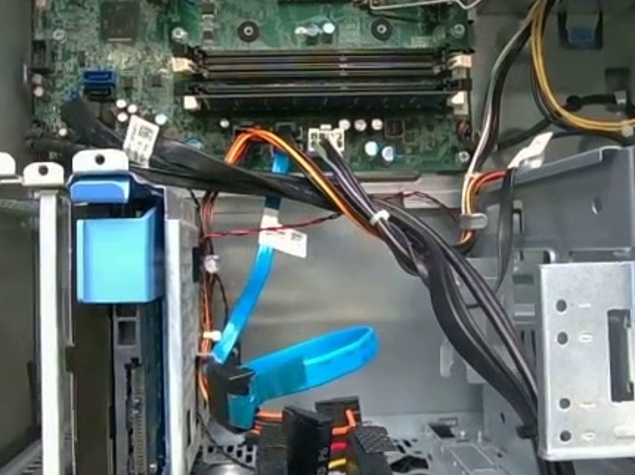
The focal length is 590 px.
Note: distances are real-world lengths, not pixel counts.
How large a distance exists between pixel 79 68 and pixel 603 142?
293mm

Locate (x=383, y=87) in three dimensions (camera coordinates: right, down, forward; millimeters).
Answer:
(35, -82, 320)

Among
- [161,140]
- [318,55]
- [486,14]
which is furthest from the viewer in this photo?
[486,14]

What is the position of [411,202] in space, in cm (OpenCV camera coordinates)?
(5.3, -2.0, 33.5)

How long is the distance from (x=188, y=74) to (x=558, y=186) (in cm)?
19.1

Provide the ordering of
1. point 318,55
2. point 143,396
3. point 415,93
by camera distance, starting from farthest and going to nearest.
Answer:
point 318,55 > point 415,93 > point 143,396

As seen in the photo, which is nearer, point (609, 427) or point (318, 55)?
point (609, 427)

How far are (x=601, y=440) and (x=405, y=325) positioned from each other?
0.541ft

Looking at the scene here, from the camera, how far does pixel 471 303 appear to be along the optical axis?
0.813 ft

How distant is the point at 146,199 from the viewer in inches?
7.43

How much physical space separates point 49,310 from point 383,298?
0.21m

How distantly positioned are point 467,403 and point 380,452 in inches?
8.90

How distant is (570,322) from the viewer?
0.608 ft

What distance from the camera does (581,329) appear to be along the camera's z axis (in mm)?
186

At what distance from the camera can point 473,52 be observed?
1.128 feet

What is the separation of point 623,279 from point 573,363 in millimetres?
31

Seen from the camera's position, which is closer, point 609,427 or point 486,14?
point 609,427

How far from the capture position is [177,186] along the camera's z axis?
10.29 inches

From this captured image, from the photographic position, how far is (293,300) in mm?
342

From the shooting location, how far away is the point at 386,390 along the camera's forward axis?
0.35 m

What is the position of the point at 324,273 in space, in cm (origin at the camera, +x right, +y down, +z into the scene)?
(0.3, 2.1, 34.4)

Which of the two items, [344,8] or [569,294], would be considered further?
[344,8]

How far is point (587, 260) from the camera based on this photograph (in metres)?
0.22
